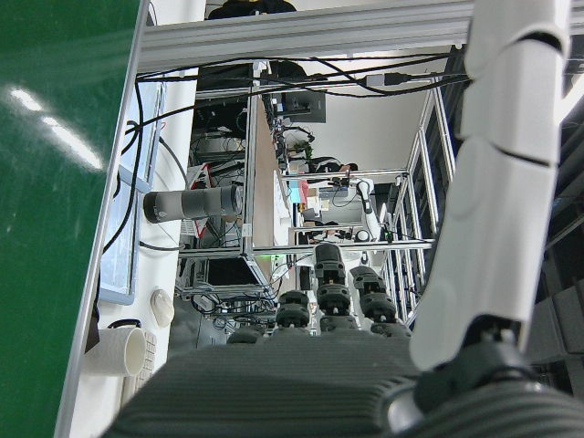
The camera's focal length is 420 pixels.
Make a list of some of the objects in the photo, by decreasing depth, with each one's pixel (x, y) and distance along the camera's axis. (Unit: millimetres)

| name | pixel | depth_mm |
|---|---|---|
| white computer mouse | [161, 305] | 1053 |
| gray cylinder | [200, 203] | 1033 |
| white keyboard | [131, 384] | 870 |
| white cup | [119, 351] | 728 |
| green board | [64, 64] | 293 |

